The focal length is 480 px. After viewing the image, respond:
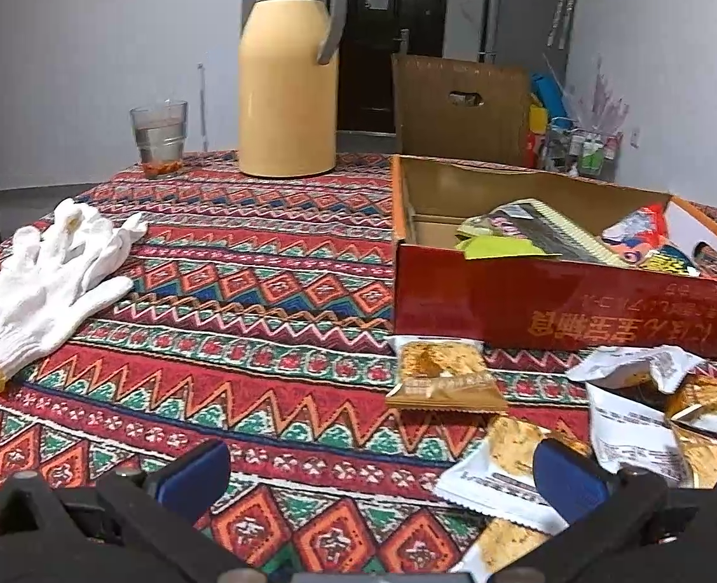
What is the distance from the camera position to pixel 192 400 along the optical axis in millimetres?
251

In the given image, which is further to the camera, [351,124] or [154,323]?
[351,124]

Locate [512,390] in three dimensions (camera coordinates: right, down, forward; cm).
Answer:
(9.1, 5.8, 26.7)

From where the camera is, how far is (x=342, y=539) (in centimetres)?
17.8

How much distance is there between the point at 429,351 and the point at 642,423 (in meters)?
0.130

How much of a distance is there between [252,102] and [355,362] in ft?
1.463

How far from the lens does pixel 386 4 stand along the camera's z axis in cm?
414.4

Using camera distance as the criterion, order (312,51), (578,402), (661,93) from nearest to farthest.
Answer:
(578,402) → (312,51) → (661,93)

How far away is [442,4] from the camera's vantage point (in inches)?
160.71

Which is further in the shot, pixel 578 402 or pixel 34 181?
pixel 34 181

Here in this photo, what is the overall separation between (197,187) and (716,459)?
0.608m

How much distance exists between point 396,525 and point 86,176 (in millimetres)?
3495

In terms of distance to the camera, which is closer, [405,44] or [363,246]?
[363,246]

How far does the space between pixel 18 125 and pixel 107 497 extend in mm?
3859

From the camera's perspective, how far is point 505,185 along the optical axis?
0.470 metres

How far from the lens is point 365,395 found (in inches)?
10.28

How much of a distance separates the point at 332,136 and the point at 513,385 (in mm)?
484

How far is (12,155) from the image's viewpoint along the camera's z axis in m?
2.836

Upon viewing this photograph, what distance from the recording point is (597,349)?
0.301 m

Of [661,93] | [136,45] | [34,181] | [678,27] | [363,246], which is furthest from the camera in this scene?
[34,181]

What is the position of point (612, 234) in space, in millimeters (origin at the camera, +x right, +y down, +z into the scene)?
(228, -55, 384)

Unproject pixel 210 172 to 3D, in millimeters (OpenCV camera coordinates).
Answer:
(-216, -175, 659)

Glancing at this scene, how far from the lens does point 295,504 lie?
194mm
